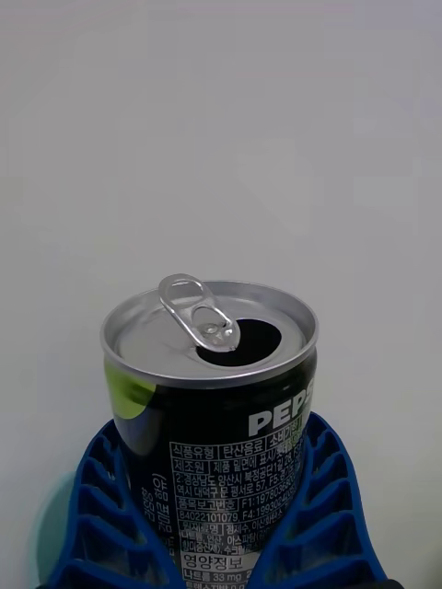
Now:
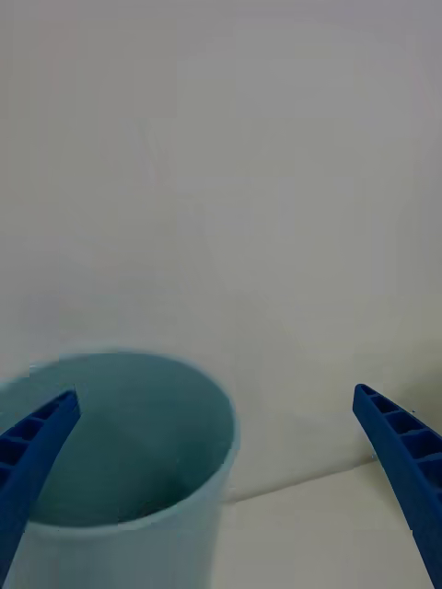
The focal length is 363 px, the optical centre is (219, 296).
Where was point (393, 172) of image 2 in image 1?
out of view
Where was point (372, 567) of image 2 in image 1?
out of view
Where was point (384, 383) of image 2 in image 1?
out of view
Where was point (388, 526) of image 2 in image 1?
out of view
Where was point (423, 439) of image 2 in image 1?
on the gripper
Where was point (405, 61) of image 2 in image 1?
out of view
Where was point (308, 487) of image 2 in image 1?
out of view
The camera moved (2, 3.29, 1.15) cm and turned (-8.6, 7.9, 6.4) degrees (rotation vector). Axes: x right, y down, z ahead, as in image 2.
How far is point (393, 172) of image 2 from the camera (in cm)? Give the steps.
Match in image 1: out of view, so can't triangulate
Depth ≈ 35.3 cm
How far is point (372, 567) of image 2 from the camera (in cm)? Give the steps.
Match in image 1: out of view, so can't triangulate
Depth ≈ 38.1 cm
